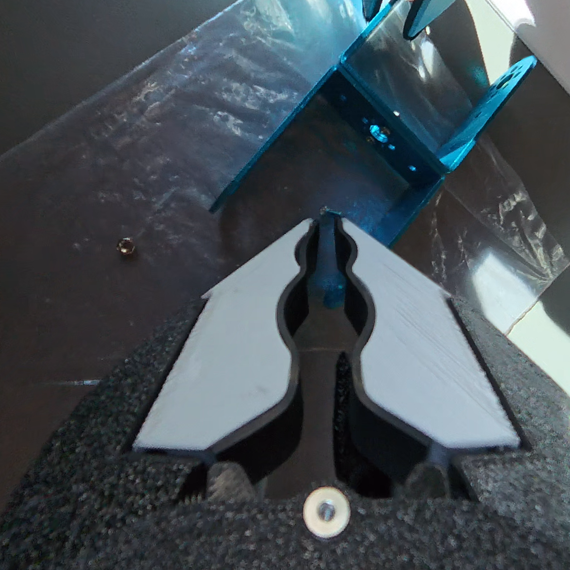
How much distance separates the camera from the bracket at pixel (379,129)?
5.5 inches.
Report the depth value at the small screw at pixel (125,247).
5.7 inches.
I'd like the distance from the camera to point (308,399).
6.4 inches.
Measure the bracket at pixel (379,129) to the small screw at pixel (125,247), straight line.
4.0 inches.
Quick sanity check: point (125,222) more than 8 inches out from the camera? Write 1 for yes and 0 for no.
0
Estimate depth: point (321,225).
6.0 inches.
